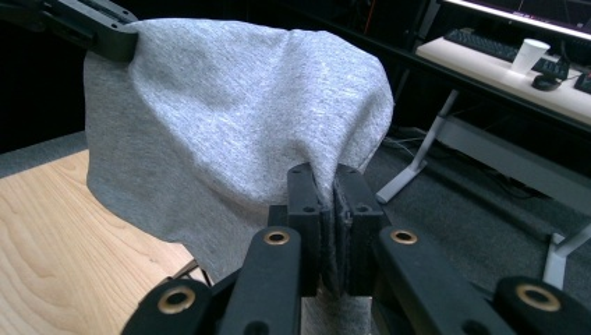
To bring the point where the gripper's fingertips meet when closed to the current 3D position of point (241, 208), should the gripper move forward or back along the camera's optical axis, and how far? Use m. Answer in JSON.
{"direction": "forward", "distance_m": 0.058}

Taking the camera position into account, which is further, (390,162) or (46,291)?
(390,162)

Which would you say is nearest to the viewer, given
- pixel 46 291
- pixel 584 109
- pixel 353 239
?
pixel 353 239

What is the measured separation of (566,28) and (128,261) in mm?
1499

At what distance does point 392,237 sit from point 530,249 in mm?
1802

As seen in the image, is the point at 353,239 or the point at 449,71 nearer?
the point at 353,239

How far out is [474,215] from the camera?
5.098 ft

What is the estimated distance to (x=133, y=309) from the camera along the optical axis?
1.198 ft

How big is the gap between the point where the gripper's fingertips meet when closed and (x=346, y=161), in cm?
2.4

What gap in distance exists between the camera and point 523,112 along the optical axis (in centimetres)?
83.8

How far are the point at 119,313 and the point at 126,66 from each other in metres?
0.31

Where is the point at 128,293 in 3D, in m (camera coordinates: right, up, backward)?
(-0.207, -0.158, -0.376)

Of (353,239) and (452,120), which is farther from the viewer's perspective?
(452,120)

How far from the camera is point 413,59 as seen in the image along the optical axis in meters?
0.94

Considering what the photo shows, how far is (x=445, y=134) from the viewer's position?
5.031 feet

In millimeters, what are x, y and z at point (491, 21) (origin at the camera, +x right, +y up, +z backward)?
(797, 590, -1220)

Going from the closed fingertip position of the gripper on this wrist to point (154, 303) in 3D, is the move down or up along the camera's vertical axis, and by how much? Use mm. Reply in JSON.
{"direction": "down", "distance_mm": 17}

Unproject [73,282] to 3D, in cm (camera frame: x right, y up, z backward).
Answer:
(-27.7, -14.4, -37.5)

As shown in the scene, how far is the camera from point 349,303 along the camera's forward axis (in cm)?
9.3

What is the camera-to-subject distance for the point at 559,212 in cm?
168.7

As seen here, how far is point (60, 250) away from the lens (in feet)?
1.32

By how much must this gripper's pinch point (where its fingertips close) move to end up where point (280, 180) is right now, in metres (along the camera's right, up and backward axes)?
(-0.015, 0.001, -0.023)

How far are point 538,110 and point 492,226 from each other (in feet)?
2.92

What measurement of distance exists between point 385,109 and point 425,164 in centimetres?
176.1

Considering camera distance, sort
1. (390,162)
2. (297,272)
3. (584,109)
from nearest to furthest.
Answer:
(297,272), (584,109), (390,162)

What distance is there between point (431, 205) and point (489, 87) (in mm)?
807

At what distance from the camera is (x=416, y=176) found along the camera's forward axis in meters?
1.71
